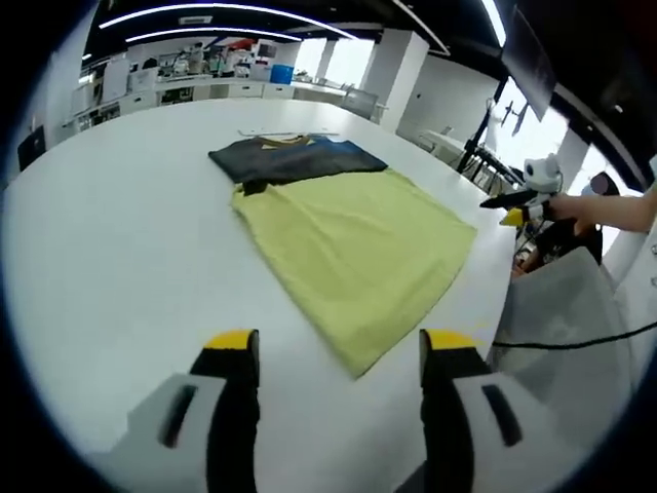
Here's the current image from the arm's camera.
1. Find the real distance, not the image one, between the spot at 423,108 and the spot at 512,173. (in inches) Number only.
187
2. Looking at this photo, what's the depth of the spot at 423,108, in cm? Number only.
416
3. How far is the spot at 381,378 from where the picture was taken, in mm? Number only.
141
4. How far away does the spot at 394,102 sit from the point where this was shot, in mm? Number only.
3770
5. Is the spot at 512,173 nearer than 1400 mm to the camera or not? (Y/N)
Y
